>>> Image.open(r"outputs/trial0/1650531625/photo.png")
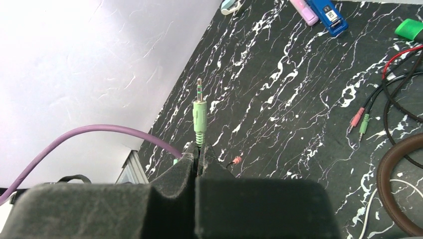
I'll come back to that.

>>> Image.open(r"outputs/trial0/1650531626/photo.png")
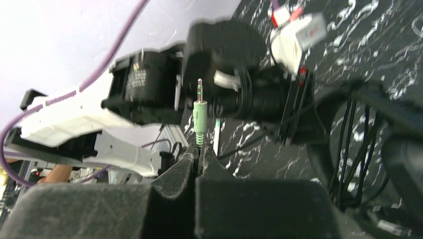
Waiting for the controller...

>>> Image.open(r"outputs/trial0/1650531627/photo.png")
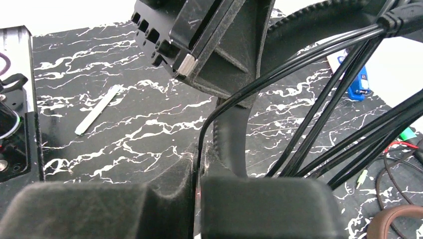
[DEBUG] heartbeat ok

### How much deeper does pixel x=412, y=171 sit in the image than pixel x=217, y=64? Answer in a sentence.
Pixel x=412, y=171 sits deeper in the scene than pixel x=217, y=64, by 11.2 inches.

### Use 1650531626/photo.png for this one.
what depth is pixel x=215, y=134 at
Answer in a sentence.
The range from the camera to pixel x=215, y=134 is 24.9 inches.

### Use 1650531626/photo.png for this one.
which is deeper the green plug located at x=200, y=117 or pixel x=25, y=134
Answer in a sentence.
As for the green plug located at x=200, y=117 and pixel x=25, y=134, the farther away is pixel x=25, y=134.

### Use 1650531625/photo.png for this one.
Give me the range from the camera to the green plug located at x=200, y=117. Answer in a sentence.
The green plug located at x=200, y=117 lies at roughly 5.4 inches from the camera.

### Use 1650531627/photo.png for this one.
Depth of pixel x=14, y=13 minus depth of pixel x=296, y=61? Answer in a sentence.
The depth of pixel x=14, y=13 minus the depth of pixel x=296, y=61 comes out to 15.6 inches.

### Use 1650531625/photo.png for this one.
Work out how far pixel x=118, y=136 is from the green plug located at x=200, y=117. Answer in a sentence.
The real-world distance between pixel x=118, y=136 and the green plug located at x=200, y=117 is approximately 31.3 inches.

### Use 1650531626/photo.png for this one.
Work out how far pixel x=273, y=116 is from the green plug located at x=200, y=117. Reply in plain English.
Straight-line distance, pixel x=273, y=116 to the green plug located at x=200, y=117: 6.2 inches.

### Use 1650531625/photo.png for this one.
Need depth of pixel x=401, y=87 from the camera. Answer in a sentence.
Pixel x=401, y=87 sits 13.3 inches from the camera.

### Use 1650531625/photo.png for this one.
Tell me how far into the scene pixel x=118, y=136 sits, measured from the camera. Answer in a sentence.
In camera coordinates, pixel x=118, y=136 has a depth of 33.2 inches.

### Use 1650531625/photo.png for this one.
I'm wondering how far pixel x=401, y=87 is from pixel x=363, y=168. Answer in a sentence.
The estimated distance from pixel x=401, y=87 to pixel x=363, y=168 is 5.6 inches.

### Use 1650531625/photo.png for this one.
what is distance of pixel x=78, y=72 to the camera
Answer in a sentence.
The camera sees pixel x=78, y=72 at a depth of 26.4 inches.

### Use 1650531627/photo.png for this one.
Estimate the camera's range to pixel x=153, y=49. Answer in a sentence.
From the look of it, pixel x=153, y=49 is 4.2 inches from the camera.

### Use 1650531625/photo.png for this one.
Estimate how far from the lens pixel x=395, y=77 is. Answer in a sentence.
Relative to the camera, pixel x=395, y=77 sits at a depth of 13.6 inches.

